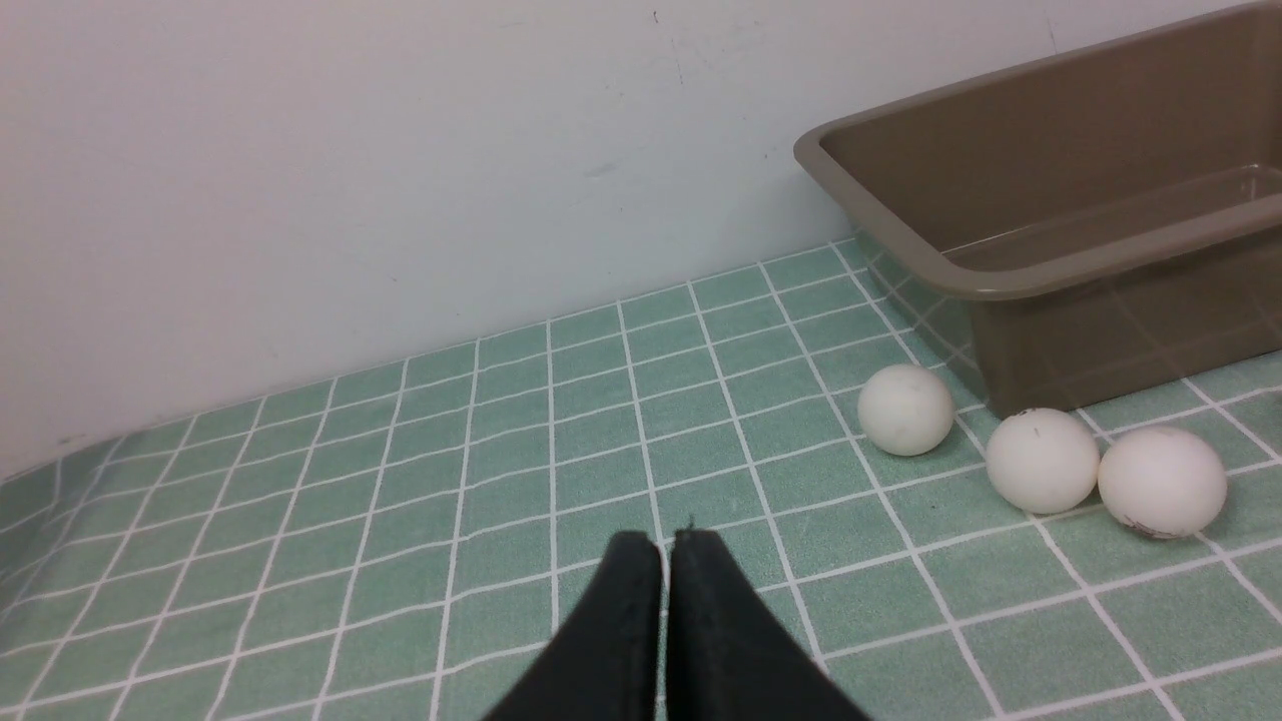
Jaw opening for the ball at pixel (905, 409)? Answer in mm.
around 39 mm
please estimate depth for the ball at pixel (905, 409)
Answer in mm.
around 379 mm
